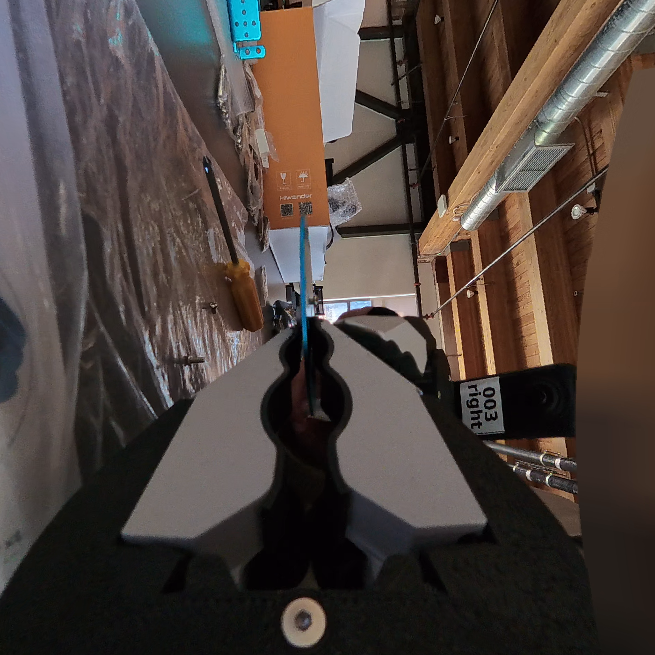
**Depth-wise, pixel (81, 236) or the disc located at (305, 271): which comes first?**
pixel (81, 236)

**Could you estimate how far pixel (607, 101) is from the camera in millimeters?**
3139 mm

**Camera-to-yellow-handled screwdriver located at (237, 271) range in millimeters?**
259 mm

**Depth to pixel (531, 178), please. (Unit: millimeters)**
3737 mm

